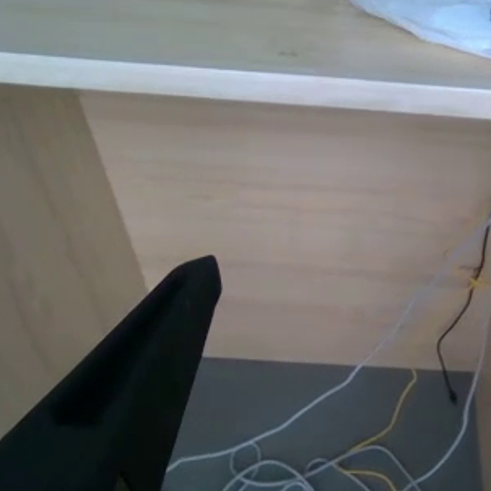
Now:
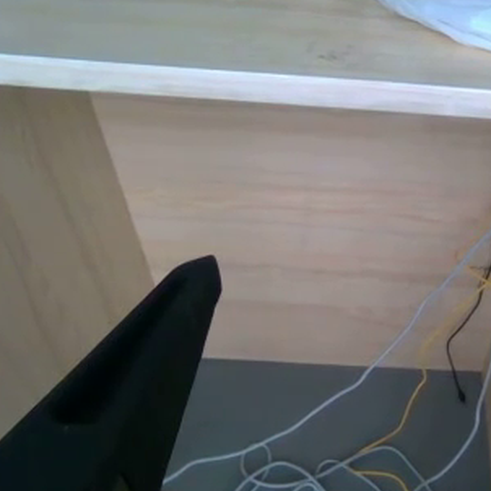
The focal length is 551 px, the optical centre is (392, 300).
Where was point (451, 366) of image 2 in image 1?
[441, 366]
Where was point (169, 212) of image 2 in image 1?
[159, 210]
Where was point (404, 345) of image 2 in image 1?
[395, 344]
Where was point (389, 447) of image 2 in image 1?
[378, 447]
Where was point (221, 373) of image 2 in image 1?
[213, 372]
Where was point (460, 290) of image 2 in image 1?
[450, 290]
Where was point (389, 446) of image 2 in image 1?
[379, 445]
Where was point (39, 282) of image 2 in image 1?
[25, 279]
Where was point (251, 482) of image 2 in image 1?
[239, 480]
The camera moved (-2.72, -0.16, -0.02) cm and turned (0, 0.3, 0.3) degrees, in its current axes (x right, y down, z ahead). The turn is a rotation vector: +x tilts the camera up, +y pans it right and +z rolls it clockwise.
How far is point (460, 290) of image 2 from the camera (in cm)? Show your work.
Same point in image 1: (450, 290)
Lens distortion: small
Corrected for the turn = (450, 290) rotated by (0, -0.3, -0.3) degrees = (447, 290)
Disparity in x = 447 - 460 = -13 px
Pixels from centre = 447 - 392 = 55 px
Depth = (focal length * move right - pixels from centre * move ahead) / disparity = (551 * (-2.72) - 55 * (-0.02)) / (-13) = (-1498.72 - (-1.1)) / (-13) = -1497.62 / (-13) = 115.2 cm
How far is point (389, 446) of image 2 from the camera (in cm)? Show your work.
Same point in image 1: (379, 445)
Lens distortion: small
Corrected for the turn = (379, 445) rotated by (0, -0.3, -0.3) degrees = (377, 445)
Disparity in x = 377 - 389 = -12 px
Pixels from centre = 377 - 392 = -15 px
Depth = (focal length * move right - pixels from centre * move ahead) / disparity = (551 * (-2.72) - (-15) * (-0.02)) / (-12) = (-1498.72 - 0.3) / (-12) = -1499.02 / (-12) = 124.9 cm
